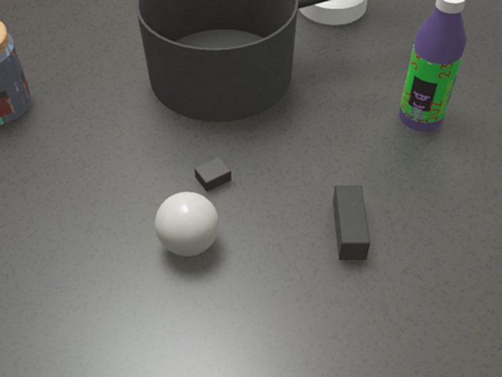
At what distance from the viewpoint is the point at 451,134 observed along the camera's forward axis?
82.2cm

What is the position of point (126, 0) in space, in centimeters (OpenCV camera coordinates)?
(-19.2, -29.0, 101.7)

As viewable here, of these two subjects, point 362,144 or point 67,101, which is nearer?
point 362,144

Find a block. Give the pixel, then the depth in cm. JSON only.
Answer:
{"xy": [212, 173], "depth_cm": 75.7}

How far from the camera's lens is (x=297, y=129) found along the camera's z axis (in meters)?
0.829

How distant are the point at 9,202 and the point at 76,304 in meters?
0.167

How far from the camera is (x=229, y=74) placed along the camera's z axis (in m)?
0.779

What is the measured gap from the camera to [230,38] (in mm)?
947

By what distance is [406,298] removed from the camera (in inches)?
26.33

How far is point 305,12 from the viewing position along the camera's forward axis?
97.6cm

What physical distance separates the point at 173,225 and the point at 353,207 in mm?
194

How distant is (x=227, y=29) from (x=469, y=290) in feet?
1.671

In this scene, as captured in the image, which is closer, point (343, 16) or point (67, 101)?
point (67, 101)

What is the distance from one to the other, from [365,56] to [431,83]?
0.577ft

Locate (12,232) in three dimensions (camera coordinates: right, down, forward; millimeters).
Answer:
(-262, 49, 725)

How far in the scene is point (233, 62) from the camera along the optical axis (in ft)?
2.516

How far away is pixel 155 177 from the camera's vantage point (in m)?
0.778

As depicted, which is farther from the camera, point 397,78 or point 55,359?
point 397,78
